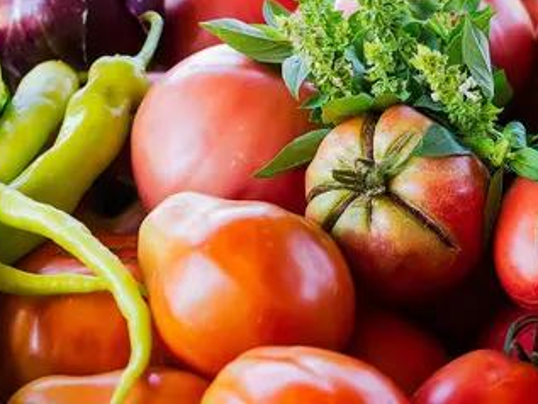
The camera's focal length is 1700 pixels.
Planning a pinch grasp on the ripe tomato at x=241, y=280: how wide is it?
1) 1 inch
2) 3 inches
=> 2) 3 inches
If I drew a straight line from the basil leaf at x=250, y=39 to the curved green chili pepper at x=82, y=141, how long would it be?
1) 3 inches
2) 2 inches
=> 1) 3 inches
Check which of the curved green chili pepper at x=82, y=141 and the ripe tomato at x=241, y=280 is farther from the camera.
1) the ripe tomato
2) the curved green chili pepper
=> 2) the curved green chili pepper
Compute the depth of the basil leaf at x=250, y=39 in camera coordinates.
1) 41 inches
2) 25 inches
=> 2) 25 inches
